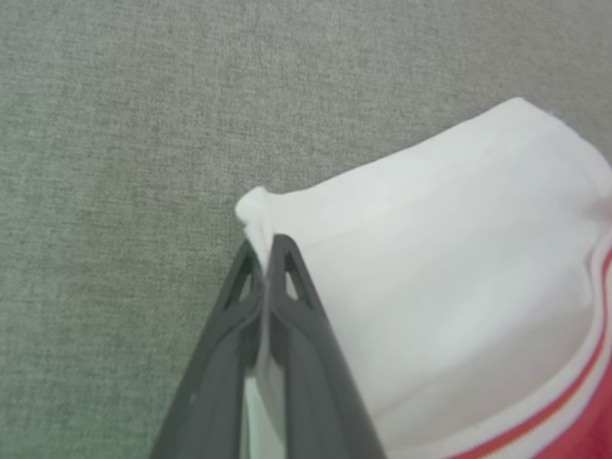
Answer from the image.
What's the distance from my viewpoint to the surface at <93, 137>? 4.2 inches.
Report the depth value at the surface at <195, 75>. 4.8 inches.
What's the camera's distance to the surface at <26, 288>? 3.6 inches.
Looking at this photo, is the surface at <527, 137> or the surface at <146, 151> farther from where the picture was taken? The surface at <527, 137>.
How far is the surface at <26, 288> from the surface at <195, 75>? 3.1 inches.
